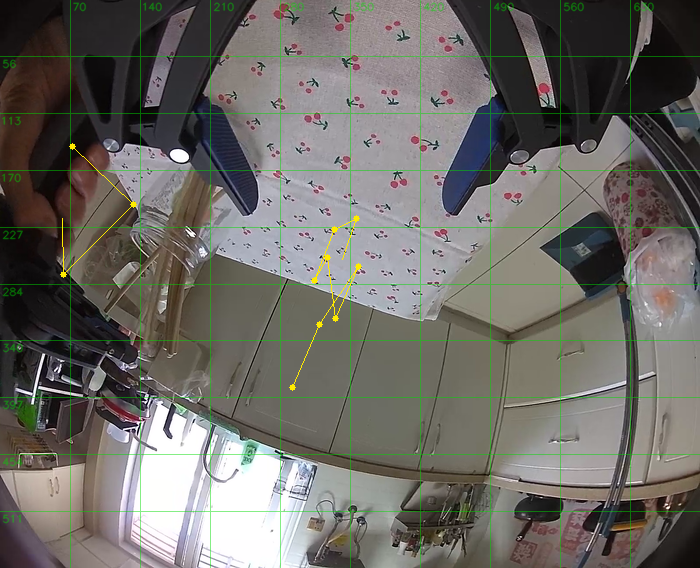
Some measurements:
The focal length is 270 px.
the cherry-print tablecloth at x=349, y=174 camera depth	21 cm
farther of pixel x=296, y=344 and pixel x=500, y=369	pixel x=500, y=369
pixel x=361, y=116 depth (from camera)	16 cm
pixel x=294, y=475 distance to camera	124 cm
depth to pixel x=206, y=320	89 cm
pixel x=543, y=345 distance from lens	94 cm
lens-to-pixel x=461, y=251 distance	24 cm
